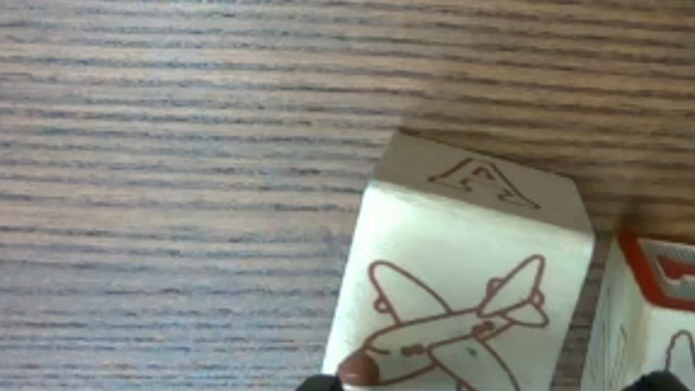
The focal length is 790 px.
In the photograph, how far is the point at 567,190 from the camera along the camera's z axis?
117 millimetres

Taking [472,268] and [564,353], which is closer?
[472,268]

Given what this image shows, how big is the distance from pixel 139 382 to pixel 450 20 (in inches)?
3.33

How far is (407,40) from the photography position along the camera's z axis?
0.405 feet

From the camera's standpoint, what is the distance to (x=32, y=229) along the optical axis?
0.477 ft

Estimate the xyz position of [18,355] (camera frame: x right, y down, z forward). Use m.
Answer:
(-0.056, 0.028, 0.154)

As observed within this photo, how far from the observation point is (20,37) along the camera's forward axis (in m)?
0.135

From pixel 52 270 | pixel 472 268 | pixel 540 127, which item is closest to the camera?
pixel 472 268

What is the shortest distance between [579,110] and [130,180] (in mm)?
75

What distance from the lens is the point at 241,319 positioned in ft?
0.471

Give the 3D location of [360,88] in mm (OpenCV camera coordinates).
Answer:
(2, -17, 127)

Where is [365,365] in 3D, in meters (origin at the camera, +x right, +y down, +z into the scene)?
(0.003, 0.022, 0.108)

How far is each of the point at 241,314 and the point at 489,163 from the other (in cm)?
5.2

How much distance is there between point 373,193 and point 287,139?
0.106 feet

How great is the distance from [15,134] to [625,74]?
10.0cm

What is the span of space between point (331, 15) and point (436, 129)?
0.96 inches

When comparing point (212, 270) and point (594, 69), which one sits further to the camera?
point (212, 270)

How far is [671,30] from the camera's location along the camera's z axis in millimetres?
115

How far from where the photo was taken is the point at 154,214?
0.141 meters

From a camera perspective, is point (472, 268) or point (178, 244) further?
point (178, 244)

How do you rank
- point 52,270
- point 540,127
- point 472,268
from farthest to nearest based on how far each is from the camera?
point 52,270 → point 540,127 → point 472,268

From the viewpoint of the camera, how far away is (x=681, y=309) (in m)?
0.099

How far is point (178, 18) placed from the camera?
0.425 feet
